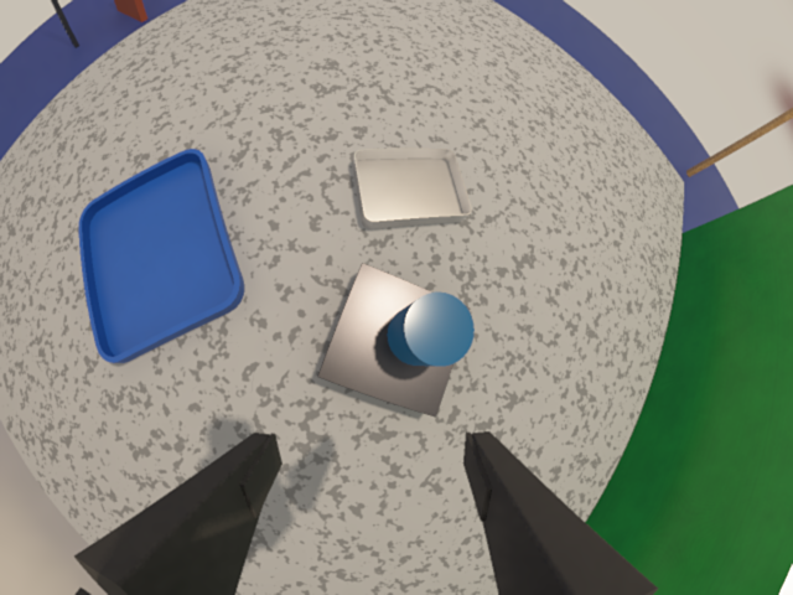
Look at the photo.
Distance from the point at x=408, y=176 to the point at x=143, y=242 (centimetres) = 28.8 centimeters
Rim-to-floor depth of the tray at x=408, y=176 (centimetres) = 1.7 centimeters
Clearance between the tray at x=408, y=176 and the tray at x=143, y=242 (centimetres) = 12.4 centimeters
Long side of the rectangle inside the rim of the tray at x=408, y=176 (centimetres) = 11.0 centimeters
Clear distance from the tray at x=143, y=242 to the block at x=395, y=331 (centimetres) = 8.9 centimeters
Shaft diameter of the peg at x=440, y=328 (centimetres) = 5.0 centimeters
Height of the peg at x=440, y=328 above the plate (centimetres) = 5.4 centimeters
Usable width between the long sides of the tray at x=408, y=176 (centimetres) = 8.1 centimeters
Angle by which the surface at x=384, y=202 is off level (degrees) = 0°
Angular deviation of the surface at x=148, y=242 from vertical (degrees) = 90°
